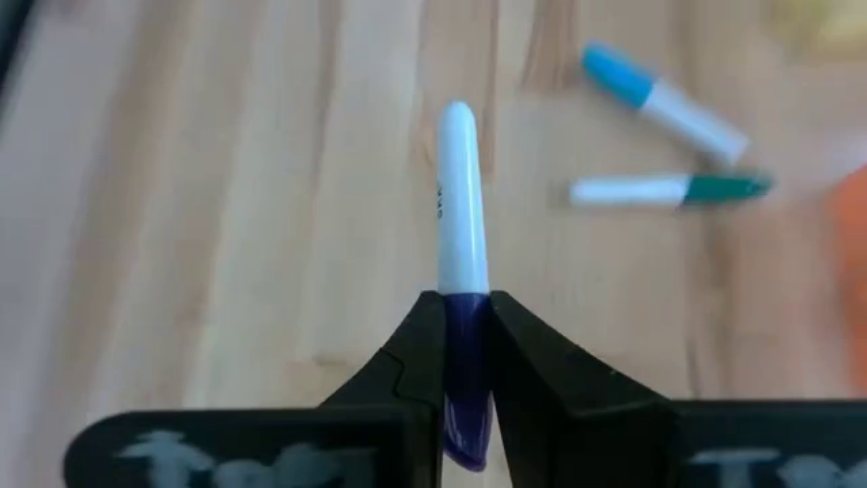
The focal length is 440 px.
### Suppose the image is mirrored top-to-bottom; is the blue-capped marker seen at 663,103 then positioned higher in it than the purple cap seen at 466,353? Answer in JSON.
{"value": "no"}

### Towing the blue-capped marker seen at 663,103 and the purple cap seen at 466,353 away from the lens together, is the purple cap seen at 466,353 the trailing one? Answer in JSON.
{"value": "yes"}

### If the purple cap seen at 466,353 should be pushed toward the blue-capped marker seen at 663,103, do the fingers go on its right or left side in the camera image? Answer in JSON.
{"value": "left"}

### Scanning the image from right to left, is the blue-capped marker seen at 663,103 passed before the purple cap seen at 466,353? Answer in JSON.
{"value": "yes"}

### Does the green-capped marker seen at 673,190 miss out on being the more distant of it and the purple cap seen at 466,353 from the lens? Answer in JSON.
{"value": "no"}

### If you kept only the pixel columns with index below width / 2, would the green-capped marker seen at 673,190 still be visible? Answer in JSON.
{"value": "no"}

